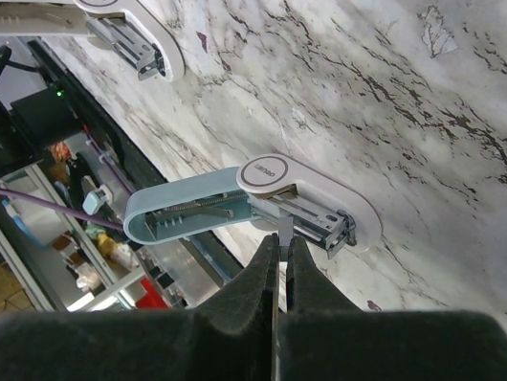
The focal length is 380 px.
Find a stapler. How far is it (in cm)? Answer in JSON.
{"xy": [273, 189], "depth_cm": 15.9}
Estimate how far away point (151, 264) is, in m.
0.947
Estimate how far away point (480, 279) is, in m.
0.125
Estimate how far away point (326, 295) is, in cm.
8.6
